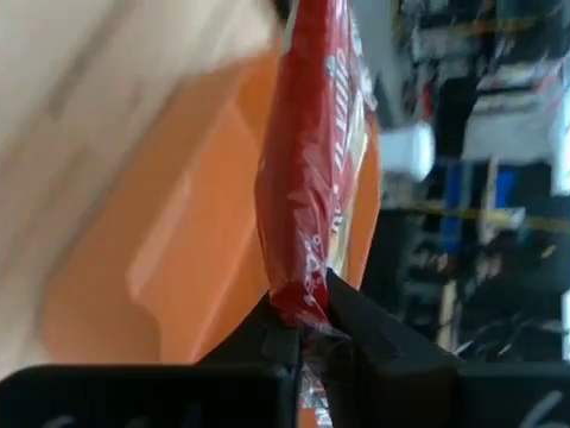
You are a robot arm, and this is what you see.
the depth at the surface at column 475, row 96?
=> About 389.2 cm.
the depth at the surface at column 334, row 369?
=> About 8.1 cm.
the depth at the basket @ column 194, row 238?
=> About 31.0 cm.
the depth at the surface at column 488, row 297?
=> About 257.3 cm.
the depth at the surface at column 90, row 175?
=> About 23.2 cm.
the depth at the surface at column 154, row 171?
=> About 25.1 cm.
